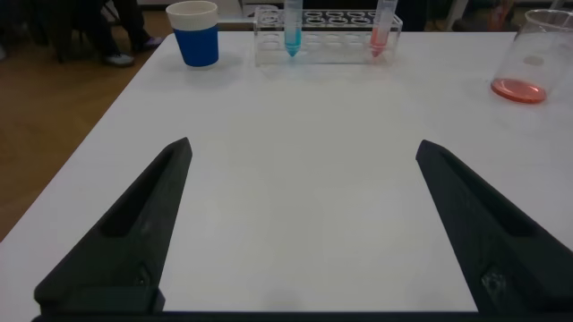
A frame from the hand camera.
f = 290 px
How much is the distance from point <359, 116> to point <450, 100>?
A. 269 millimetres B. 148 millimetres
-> B
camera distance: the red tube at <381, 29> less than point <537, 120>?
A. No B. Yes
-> A
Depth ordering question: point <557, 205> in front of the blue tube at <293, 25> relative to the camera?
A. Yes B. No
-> A
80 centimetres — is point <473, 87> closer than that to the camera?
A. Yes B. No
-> A
